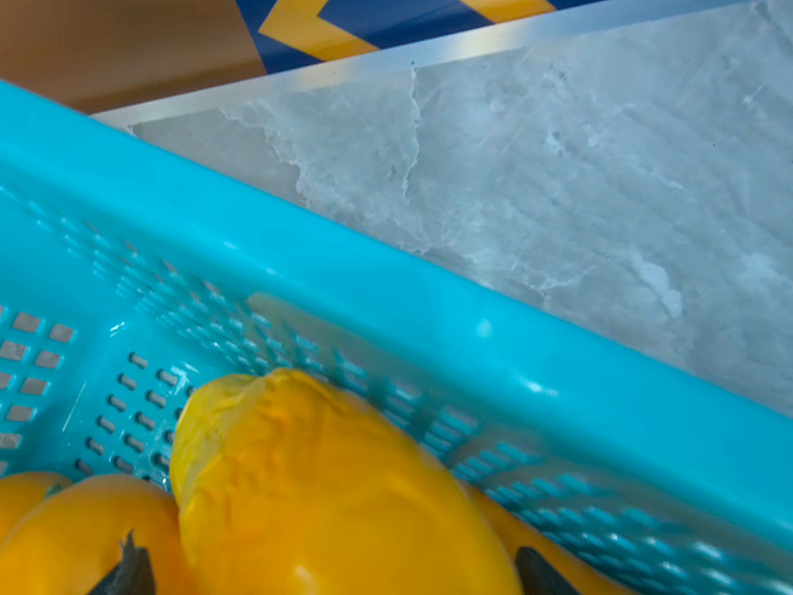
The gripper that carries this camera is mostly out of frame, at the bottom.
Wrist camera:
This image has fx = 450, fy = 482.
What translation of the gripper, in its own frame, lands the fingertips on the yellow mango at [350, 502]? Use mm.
right 3 millimetres, then up 28 millimetres, then back 8 millimetres
